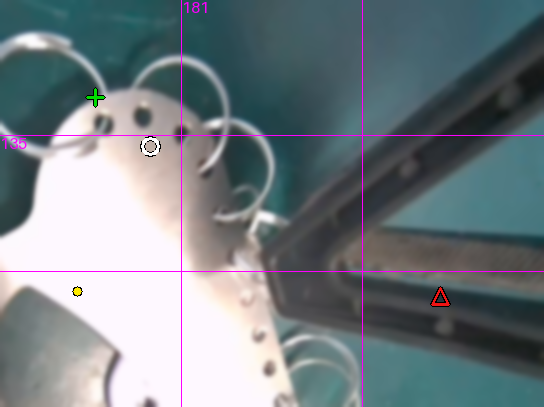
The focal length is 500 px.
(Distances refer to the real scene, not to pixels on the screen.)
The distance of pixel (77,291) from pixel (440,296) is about 0.070 meters.
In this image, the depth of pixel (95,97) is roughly 0.108 meters.
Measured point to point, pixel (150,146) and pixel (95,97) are 0.015 meters apart.
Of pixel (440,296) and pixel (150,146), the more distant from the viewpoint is pixel (150,146).
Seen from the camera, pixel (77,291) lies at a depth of 0.102 meters.
